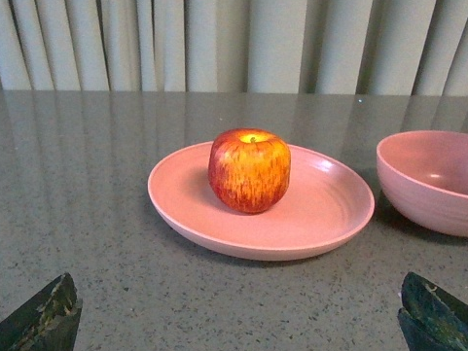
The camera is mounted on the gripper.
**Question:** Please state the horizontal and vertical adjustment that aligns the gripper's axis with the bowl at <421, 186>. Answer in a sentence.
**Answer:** To line the gripper up with the bowl at <421, 186> in its own frame, it should move 6.2 inches to the right and 2.6 inches down.

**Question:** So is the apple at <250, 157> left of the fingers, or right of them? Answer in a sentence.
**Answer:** With the gripper as reference, the apple at <250, 157> sits to the right.

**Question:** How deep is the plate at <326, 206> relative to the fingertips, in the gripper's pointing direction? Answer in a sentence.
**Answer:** Only counting the approach direction, the plate at <326, 206> is forward of the fingertip plane by 8.6 inches.

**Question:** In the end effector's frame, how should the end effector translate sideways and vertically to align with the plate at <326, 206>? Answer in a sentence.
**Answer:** The alignment correction needed for the plate at <326, 206> in the gripper's frame is 4.2 inches to the right and 4.4 inches down.

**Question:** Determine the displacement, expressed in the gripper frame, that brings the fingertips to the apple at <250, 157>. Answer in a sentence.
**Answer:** The hand-frame displacement from the fingertips to the apple at <250, 157> is 1.3 inches to the right, 2.2 inches down and 7.9 inches forward.

